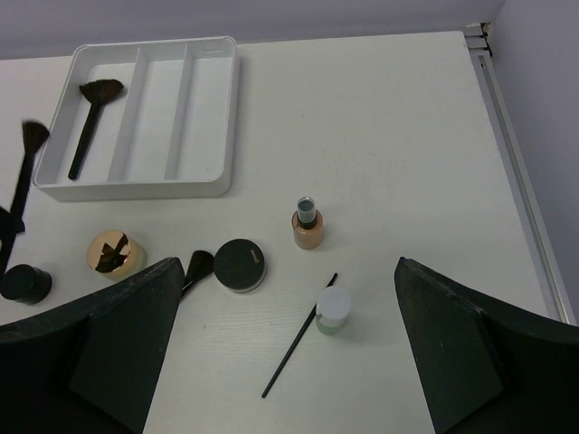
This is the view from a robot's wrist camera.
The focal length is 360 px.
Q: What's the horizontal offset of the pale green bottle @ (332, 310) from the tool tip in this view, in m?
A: right 0.040 metres
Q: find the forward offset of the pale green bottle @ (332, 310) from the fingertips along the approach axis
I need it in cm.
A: about 5.9 centimetres
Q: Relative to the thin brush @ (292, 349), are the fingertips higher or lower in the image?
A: higher
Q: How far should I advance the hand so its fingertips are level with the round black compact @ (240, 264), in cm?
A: about 15.4 centimetres
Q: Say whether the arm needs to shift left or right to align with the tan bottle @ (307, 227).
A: right
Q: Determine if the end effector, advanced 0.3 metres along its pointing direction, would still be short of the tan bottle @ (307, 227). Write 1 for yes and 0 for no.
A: 0
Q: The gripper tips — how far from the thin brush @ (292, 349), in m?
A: about 0.288 metres
